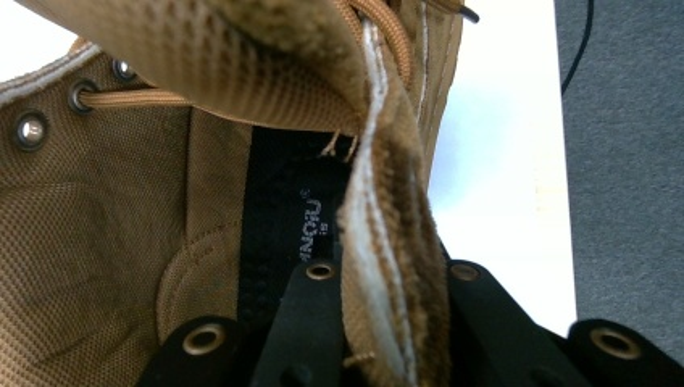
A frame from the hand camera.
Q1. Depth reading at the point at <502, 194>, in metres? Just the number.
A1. 0.341

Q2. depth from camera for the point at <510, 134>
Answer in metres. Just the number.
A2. 0.340

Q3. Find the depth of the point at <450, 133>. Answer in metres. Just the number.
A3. 0.350

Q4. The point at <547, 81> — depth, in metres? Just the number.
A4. 0.340

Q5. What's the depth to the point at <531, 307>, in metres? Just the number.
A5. 0.338

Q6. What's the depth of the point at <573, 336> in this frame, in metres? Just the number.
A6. 0.062

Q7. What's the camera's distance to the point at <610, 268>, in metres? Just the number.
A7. 0.861

